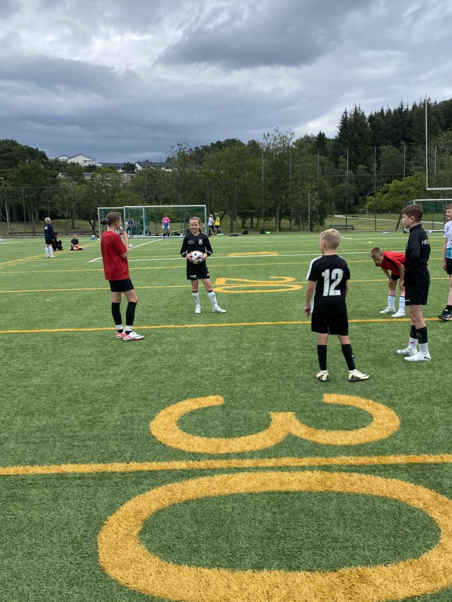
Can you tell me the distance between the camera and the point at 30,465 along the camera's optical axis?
3892 millimetres

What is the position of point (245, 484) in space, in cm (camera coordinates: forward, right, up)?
(349, 14, -134)

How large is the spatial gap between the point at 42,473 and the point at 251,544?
1823mm

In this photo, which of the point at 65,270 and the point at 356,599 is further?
the point at 65,270

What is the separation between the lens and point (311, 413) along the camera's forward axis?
4.65 meters

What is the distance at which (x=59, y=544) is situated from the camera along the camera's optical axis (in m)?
2.94

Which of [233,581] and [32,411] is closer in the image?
[233,581]

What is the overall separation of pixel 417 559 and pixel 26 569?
2191 mm

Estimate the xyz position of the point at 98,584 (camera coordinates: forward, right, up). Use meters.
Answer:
(2.61, -0.68, -1.51)

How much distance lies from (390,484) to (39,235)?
157ft

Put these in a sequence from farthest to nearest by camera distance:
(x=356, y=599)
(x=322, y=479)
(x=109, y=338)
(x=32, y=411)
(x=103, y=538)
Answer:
(x=109, y=338) > (x=32, y=411) > (x=322, y=479) > (x=103, y=538) > (x=356, y=599)

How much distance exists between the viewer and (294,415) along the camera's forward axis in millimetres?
4619

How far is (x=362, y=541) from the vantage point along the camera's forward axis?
9.24 feet

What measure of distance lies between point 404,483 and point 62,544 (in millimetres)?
2322

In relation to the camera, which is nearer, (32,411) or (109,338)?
(32,411)

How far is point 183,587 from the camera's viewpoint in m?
2.55

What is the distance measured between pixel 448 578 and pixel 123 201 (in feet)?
169

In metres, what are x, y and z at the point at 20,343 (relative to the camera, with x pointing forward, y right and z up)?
(7.71, -3.28, -0.67)

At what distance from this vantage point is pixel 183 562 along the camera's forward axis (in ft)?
8.98

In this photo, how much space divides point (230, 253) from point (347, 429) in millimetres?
17774

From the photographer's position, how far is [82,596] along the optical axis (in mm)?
2536

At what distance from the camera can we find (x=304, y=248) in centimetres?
2383

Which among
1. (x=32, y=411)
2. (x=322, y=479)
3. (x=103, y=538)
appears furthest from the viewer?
(x=32, y=411)
